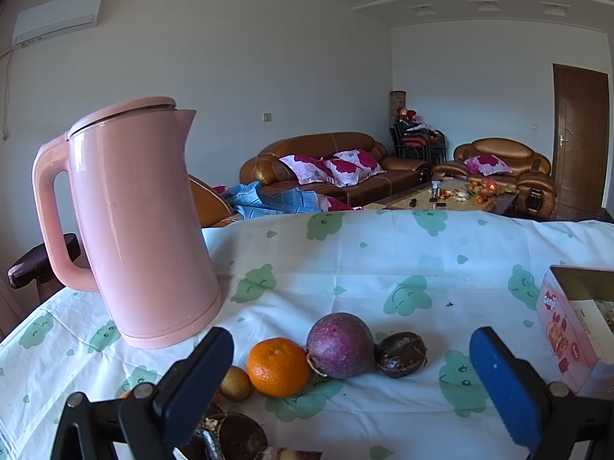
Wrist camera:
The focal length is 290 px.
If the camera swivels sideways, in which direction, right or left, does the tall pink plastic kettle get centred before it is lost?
left

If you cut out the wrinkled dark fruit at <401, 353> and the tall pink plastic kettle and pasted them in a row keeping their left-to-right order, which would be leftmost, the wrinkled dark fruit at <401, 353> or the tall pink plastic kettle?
the tall pink plastic kettle

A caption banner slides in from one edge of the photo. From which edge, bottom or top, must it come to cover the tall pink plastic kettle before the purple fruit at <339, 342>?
top

